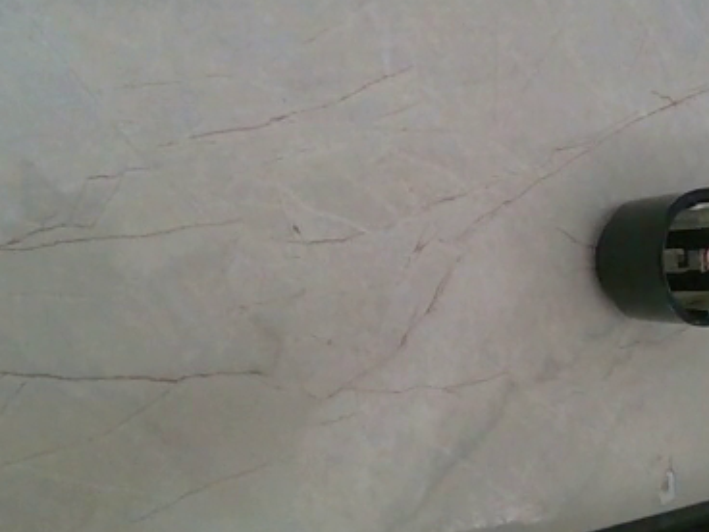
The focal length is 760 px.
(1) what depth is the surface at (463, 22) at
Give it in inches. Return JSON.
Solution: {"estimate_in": 6.0}
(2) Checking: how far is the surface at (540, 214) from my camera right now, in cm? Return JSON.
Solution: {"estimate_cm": 15.9}
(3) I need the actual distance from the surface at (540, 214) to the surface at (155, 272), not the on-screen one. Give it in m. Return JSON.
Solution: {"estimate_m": 0.079}
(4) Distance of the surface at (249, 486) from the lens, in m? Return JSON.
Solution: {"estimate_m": 0.136}
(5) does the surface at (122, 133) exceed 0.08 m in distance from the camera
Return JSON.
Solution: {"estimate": true}
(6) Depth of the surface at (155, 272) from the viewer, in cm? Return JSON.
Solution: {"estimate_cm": 12.9}
